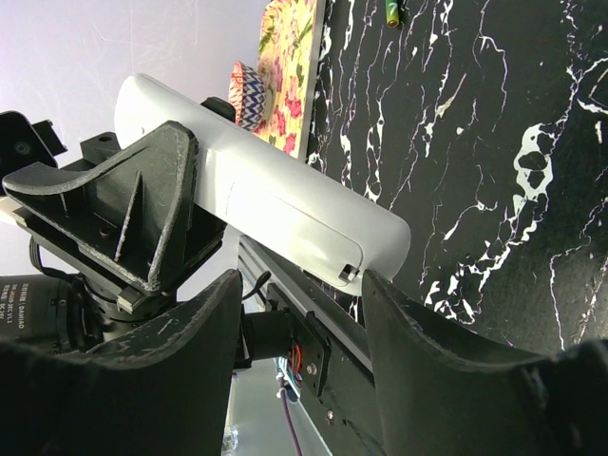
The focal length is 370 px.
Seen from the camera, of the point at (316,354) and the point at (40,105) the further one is the point at (40,105).
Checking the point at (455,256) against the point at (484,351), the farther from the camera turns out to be the point at (455,256).
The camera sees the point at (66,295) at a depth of 0.24 m.
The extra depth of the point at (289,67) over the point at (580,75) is 0.34 m.
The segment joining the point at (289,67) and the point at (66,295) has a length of 0.43 m.
